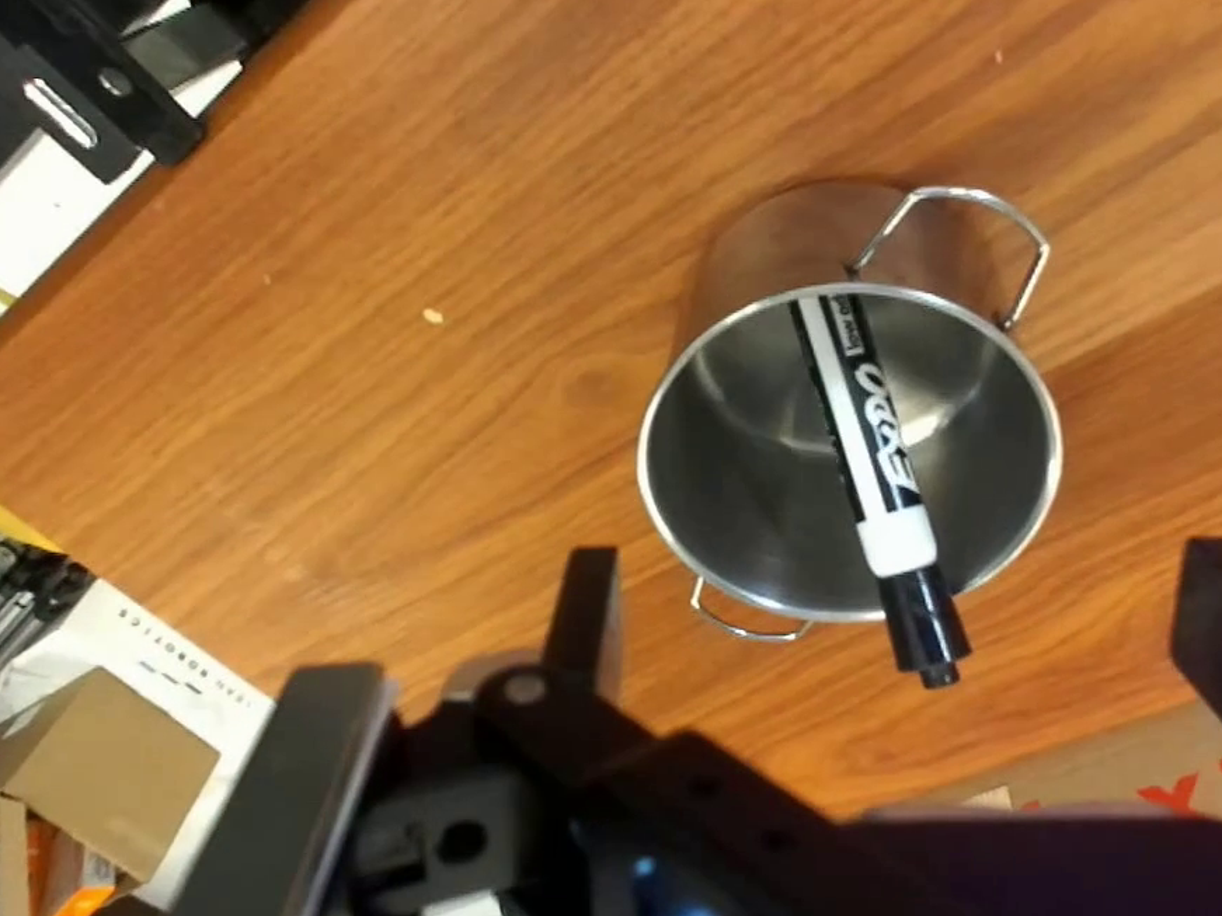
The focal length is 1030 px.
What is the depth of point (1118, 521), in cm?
31.9
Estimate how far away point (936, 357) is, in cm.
28.1
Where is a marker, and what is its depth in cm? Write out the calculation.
Location: (852, 385)
Edges: (850, 500), (915, 479)
Apparent size = sqrt((915 - 850)^2 + (500 - 479)^2) = 68 px
Actual size ≈ 1.6 cm
Depth = focal length * actual size / apparent size = 1030 * 1.6 / 68 = 24.2 cm
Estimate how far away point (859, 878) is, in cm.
7.8
